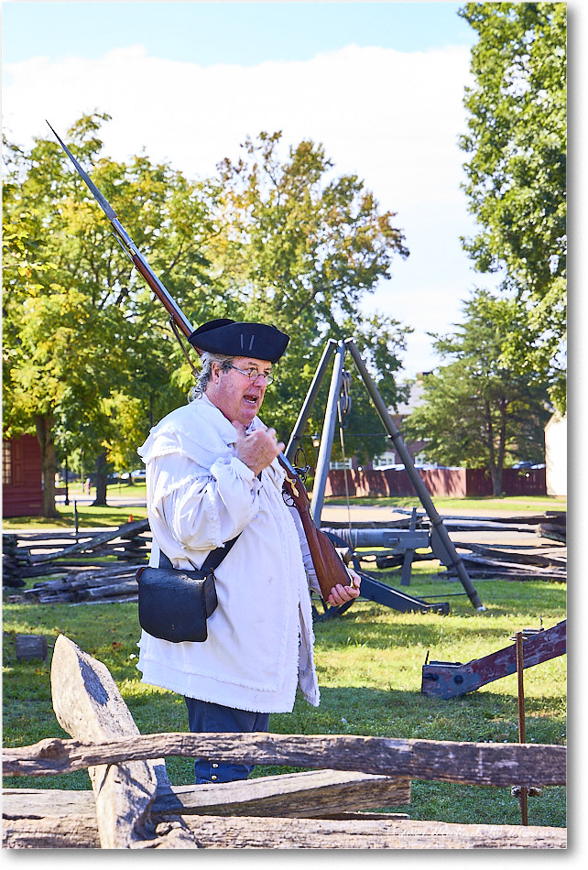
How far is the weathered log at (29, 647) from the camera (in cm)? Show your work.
Edge pixels: (15, 647), (47, 647)
True size ≈ 22.6 cm
Size in pixels = 47 − 15 = 32 px
Focal length ≈ 900 px
Depth = focal length × true size ÷ size in pixels = 900 × 22.6 ÷ 32 = 635.6 cm
